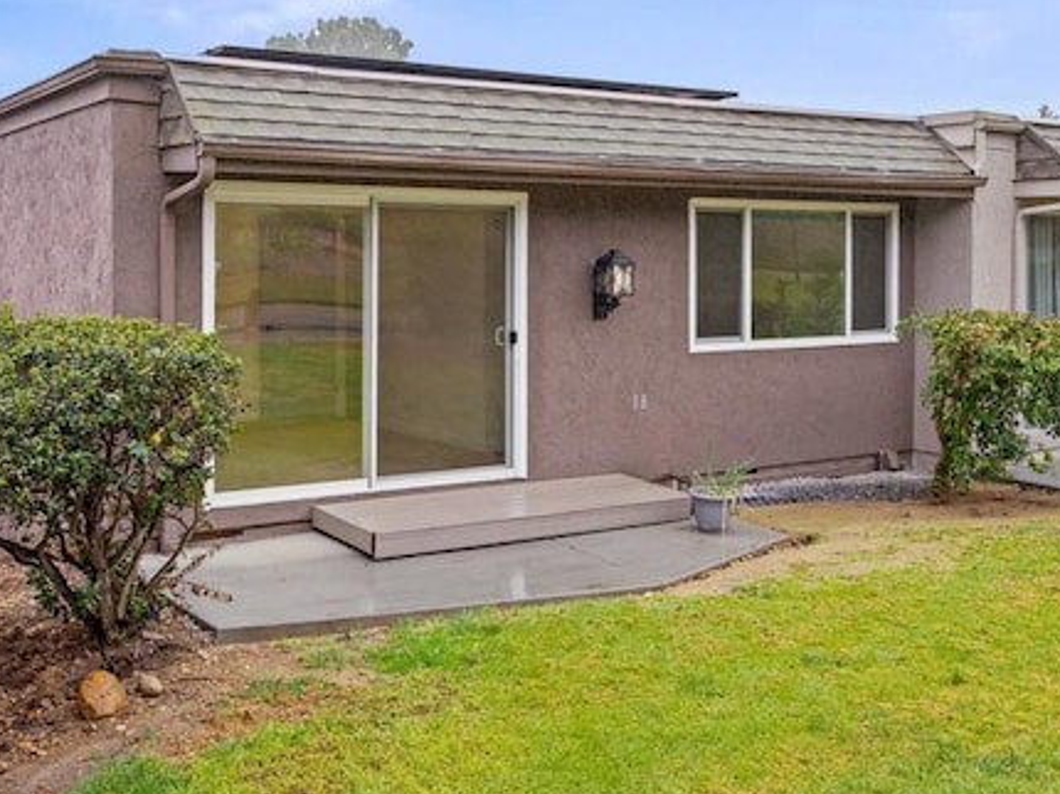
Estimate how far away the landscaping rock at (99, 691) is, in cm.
445.3
